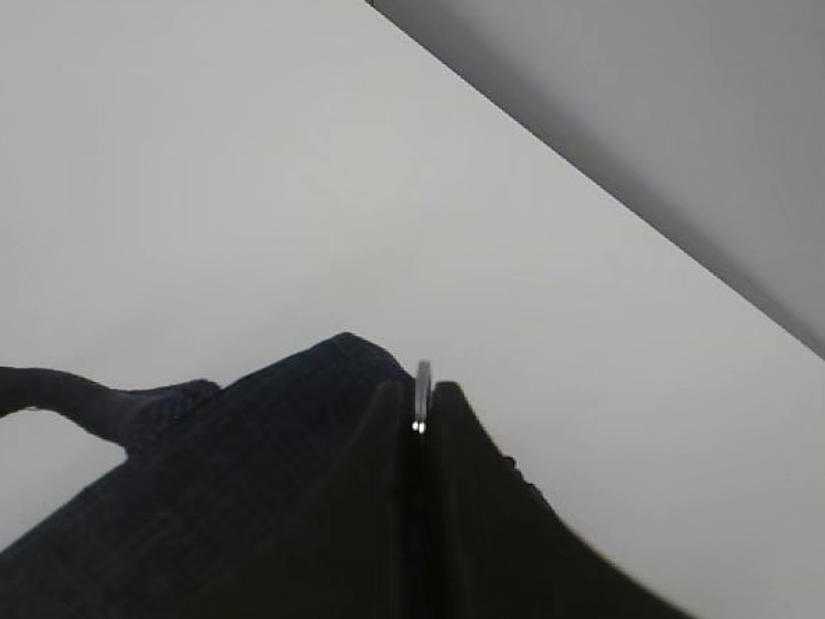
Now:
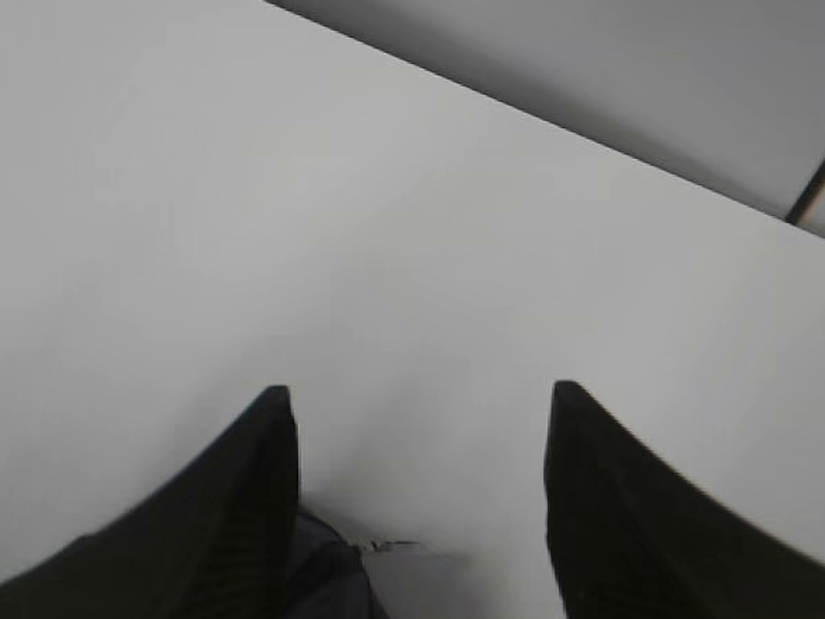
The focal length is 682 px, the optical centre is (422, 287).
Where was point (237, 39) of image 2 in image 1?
[328, 34]
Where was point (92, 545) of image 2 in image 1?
on the gripper
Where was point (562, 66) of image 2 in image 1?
[656, 158]
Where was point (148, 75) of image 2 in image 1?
[226, 40]
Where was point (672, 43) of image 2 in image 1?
[789, 169]
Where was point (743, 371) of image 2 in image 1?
[788, 505]
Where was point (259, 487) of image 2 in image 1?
on the gripper
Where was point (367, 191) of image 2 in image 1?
[436, 222]
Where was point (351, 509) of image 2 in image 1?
hidden
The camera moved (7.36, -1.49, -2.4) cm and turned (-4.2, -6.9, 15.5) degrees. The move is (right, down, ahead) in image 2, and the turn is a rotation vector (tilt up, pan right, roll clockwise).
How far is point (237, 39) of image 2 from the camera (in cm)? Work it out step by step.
Match in image 1: (328, 34)
Lens distortion: small
Corrected for the turn = (328, 34) rotated by (4.2, 6.9, -15.5) degrees = (337, 5)
Disparity in x = 337 - 237 = 100 px
Pixels from centre = 337 - 422 = -85 px
Depth = (focal length * move right - pixels from centre * move ahead) / disparity = (682 * 7.36 - (-85) * (-2.4)) / 100 = (5019.52 - 204) / 100 = 4815.52 / 100 = 48.2 cm
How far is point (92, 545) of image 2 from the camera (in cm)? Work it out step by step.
Match in image 1: it moves with the camera, so can't triangulate
Depth ~ 7.4 cm
